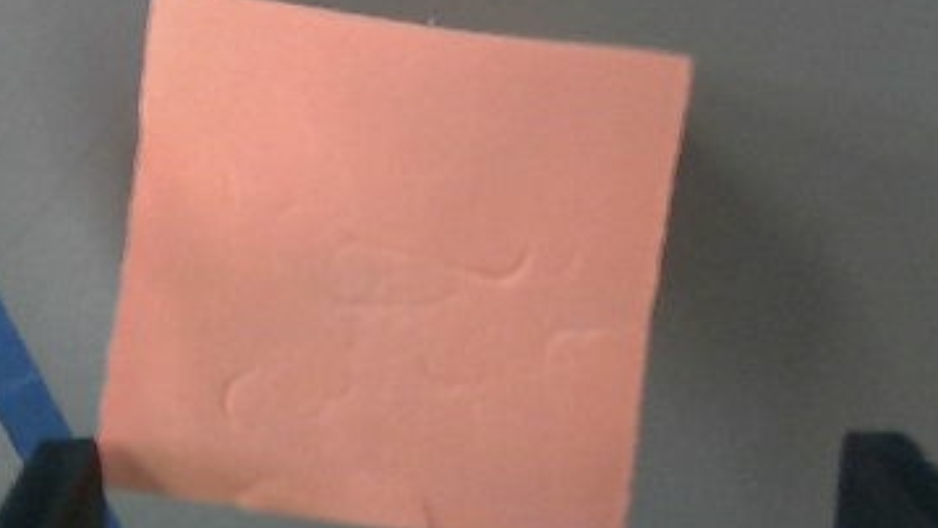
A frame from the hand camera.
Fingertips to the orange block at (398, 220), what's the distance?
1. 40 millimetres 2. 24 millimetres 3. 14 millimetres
1
